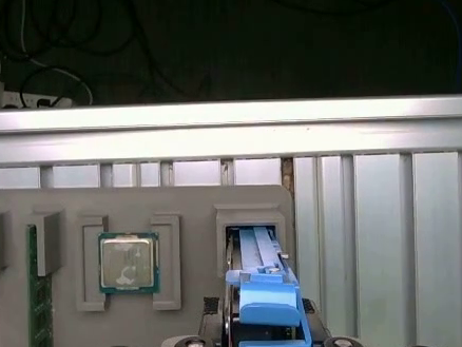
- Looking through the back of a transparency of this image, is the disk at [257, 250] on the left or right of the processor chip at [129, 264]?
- Left
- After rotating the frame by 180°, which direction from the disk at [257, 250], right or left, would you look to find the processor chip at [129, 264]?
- Right
